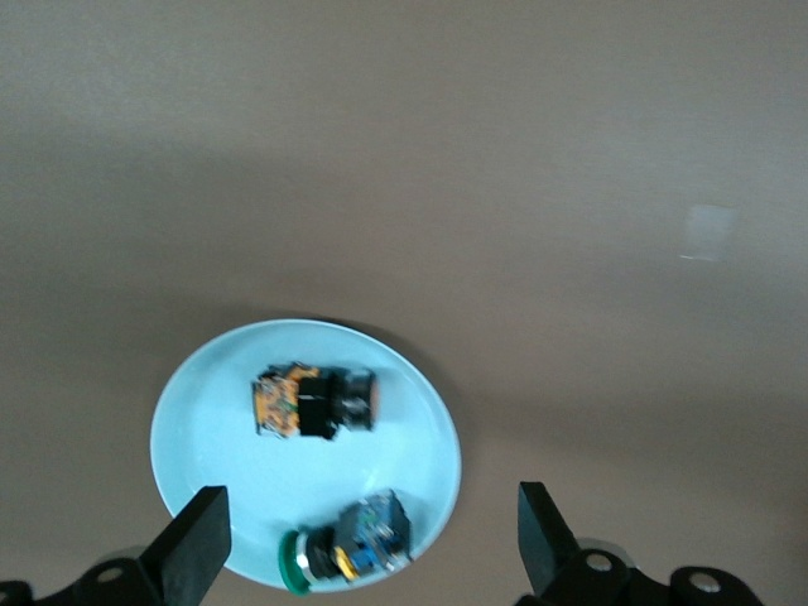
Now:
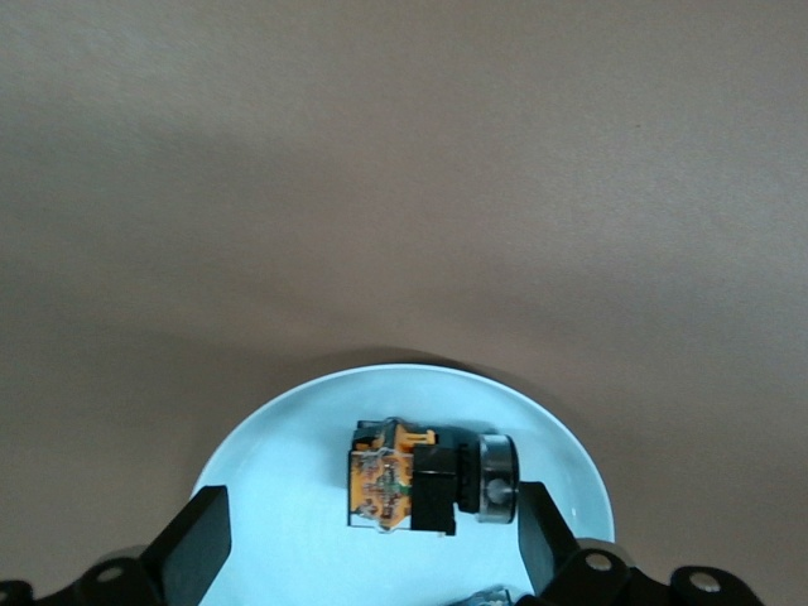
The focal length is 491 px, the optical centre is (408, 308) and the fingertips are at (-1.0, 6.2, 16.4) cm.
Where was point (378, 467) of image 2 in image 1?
[274, 392]
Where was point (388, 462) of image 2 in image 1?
[281, 389]
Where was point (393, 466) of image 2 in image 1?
[285, 391]
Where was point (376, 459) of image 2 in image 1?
[272, 386]
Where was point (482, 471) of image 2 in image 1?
[346, 394]
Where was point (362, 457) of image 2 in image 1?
[262, 385]
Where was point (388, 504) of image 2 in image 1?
[283, 418]
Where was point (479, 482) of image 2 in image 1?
[343, 401]
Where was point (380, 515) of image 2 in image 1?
[279, 427]
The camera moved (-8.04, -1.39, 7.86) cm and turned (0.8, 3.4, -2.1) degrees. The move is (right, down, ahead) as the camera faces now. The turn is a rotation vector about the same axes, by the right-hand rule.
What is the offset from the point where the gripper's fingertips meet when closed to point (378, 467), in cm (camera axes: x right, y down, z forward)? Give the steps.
Match in image 1: (274, 392)
Lens distortion: small
Corrected for the turn = (274, 392) rotated by (-0.8, -3.4, 2.1) degrees = (239, 395)
Shift in x = 239 - 378 = -139 px
Pixels from centre = 239 - 408 = -169 px
Depth = (focal length * move right - pixels from centre * move ahead) / shift = (491 * (-8.04) - (-169) * 7.86) / (-139) = (-3947.64 - (-1328.34)) / (-139) = -2619.3 / (-139) = 18.8 cm
Right of the camera = (x - centre x) * depth / focal length = (378 - 408) * 18.8 / 491 = -1.1 cm
Down from the camera = (y - centre y) * depth / focal length = (467 - 308) * 18.8 / 491 = 6.1 cm
Offset = (right, down, depth) - fingertips = (-1.1, 6.1, 18.8) - (-1.0, 6.2, 16.4) = (-0.1, -0.1, 2.4) cm
Is that point where the fingertips would close? no
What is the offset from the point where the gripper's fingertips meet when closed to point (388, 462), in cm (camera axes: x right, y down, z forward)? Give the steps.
Match in image 1: (281, 389)
Lens distortion: small
Corrected for the turn = (281, 389) rotated by (-0.8, -3.4, 2.1) degrees = (246, 392)
Shift in x = 246 - 388 = -142 px
Pixels from centre = 246 - 408 = -162 px
Depth = (focal length * move right - pixels from centre * move ahead) / shift = (491 * (-8.04) - (-162) * 7.86) / (-142) = (-3947.64 - (-1273.32)) / (-142) = -2674.32 / (-142) = 18.8 cm
Right of the camera = (x - centre x) * depth / focal length = (388 - 408) * 18.8 / 491 = -0.8 cm
Down from the camera = (y - centre y) * depth / focal length = (462 - 308) * 18.8 / 491 = 5.9 cm
Offset = (right, down, depth) - fingertips = (-0.8, 5.9, 18.8) - (-1.0, 6.2, 16.4) = (0.2, -0.3, 2.4) cm
Is that point where the fingertips would close? no
